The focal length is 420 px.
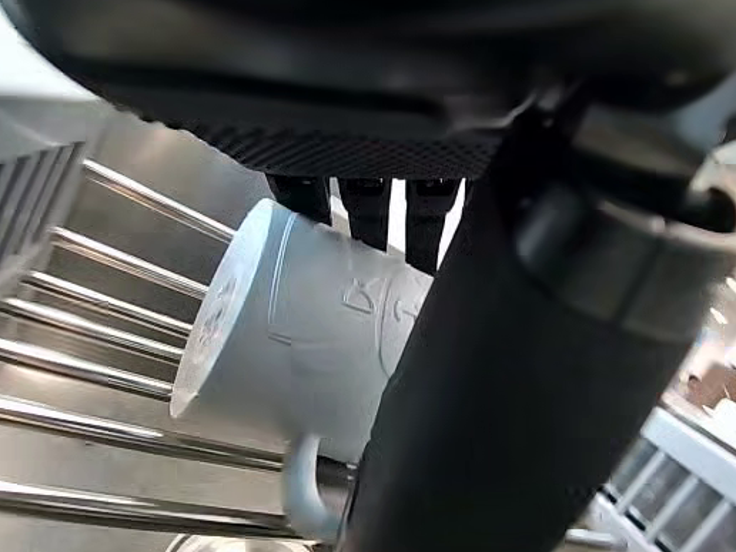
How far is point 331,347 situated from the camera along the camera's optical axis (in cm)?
11.1

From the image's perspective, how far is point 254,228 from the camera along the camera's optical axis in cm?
12.4

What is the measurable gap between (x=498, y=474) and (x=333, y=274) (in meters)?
0.068

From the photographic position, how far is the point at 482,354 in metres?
0.055

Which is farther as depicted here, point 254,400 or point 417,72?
point 254,400

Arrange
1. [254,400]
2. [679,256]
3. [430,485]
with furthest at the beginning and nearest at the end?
[254,400]
[430,485]
[679,256]

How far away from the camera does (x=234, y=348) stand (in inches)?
4.14

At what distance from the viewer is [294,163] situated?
8.0 cm

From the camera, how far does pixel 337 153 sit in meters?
0.073

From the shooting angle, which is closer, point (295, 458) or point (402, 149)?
point (402, 149)

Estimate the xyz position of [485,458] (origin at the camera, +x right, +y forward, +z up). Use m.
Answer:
(0.017, 0.058, -0.026)

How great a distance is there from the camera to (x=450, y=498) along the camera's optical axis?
6.4 centimetres

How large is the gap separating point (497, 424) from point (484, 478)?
0.010m

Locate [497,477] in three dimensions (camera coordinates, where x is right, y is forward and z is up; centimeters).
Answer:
(1.9, 5.9, -2.9)

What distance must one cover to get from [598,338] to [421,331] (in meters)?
0.025

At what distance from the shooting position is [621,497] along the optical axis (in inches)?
10.01

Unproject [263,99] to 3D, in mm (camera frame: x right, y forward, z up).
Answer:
(-12, 54, 21)

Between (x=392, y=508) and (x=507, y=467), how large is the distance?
0.080 feet

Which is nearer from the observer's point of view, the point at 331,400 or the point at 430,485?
the point at 430,485

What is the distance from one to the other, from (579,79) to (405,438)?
0.053 metres

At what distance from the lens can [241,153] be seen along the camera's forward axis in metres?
0.078

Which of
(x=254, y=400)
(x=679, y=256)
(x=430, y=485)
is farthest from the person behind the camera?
(x=254, y=400)

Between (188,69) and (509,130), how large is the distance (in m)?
0.039
